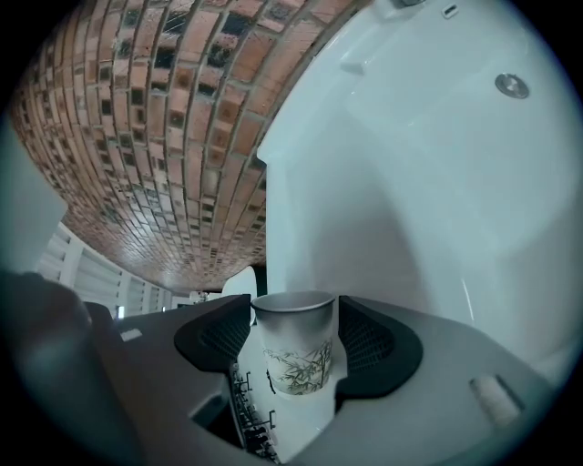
depth of the cup at x=293, y=355
Answer in millimeters. Roughly is fine. Reply in plain English.
The cup at x=293, y=355 sits about 71 mm away.

From where the camera stands, is pixel x=406, y=147 or pixel x=354, y=119 closer? Reply in plain English.
Closer: pixel x=406, y=147

Please tell me the depth of pixel x=302, y=109 as seen from the camera. Answer in millimeters. Roughly is fine. Reply in plain English.
215 mm, roughly.

